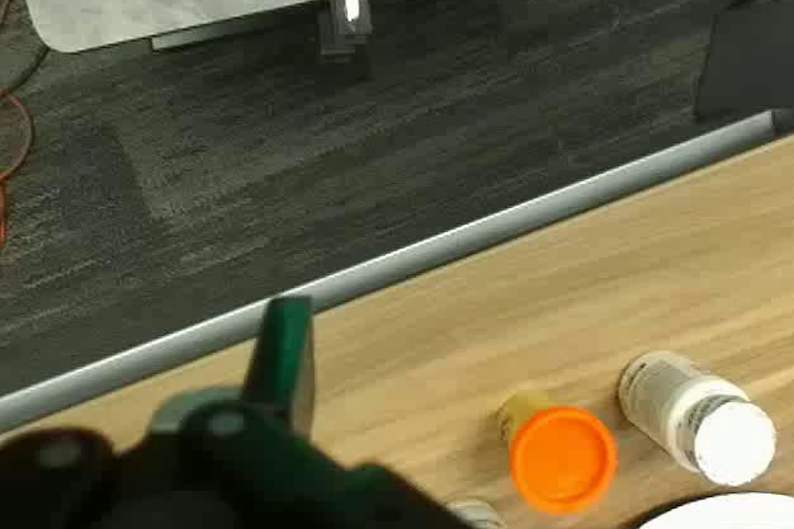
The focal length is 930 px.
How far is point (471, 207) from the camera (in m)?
1.610
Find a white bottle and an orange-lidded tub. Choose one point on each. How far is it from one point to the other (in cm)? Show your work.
White bottle: at (695, 419), depth ≈ 43.0 cm
Orange-lidded tub: at (563, 458), depth ≈ 44.7 cm
Offset in the image plane ≈ 6.2 cm
Depth offset = 44.7 - 43.0 = 1.7 cm
Total distance = sqrt(offset in the image plane^2 + depth offset^2) = sqrt(6.2^2 + 1.7^2) = 6.4 cm
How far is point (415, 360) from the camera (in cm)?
48.6
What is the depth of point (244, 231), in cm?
155.7
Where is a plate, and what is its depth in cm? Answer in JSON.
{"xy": [773, 515], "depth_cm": 49.6}
